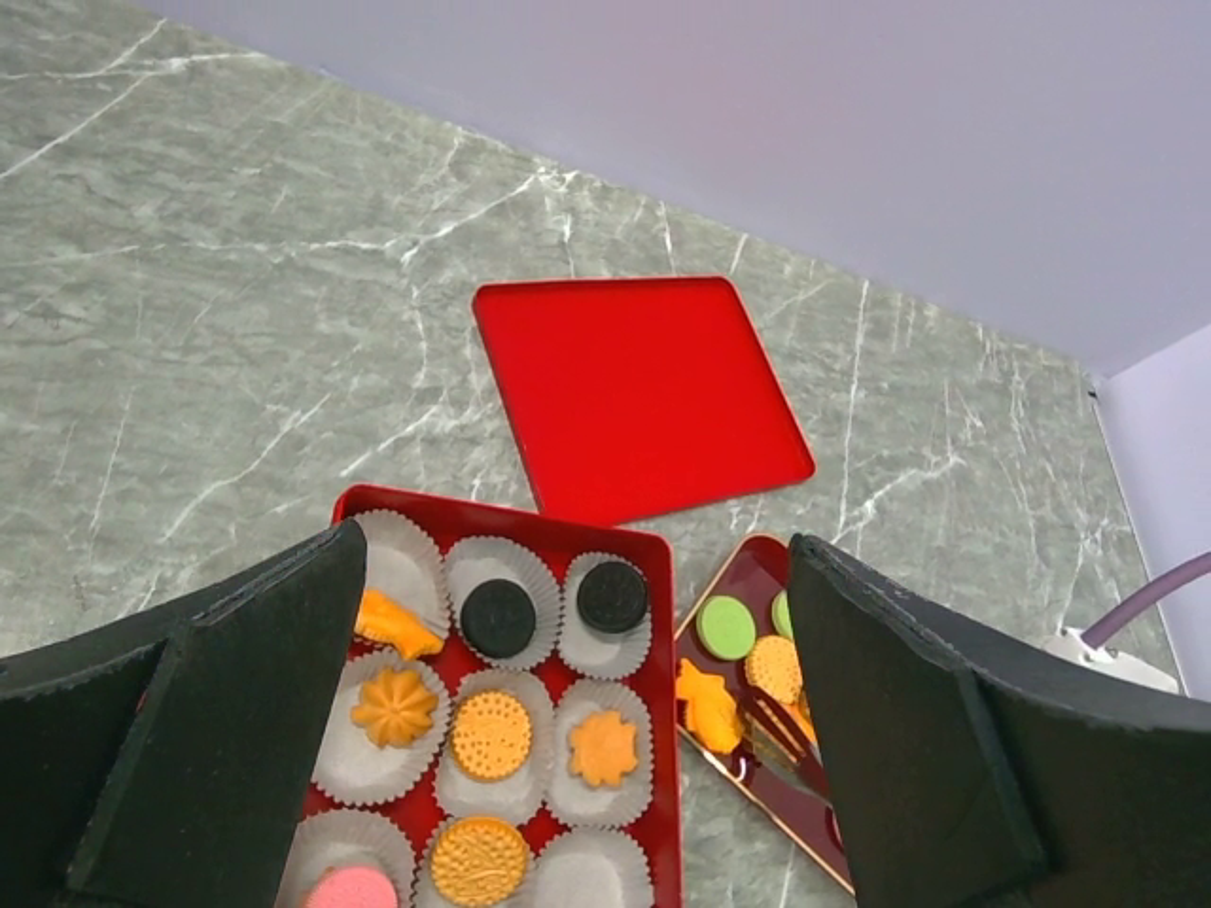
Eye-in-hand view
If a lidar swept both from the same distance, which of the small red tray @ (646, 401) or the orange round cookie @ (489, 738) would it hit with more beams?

The small red tray

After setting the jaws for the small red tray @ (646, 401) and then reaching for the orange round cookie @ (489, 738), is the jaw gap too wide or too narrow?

Too wide

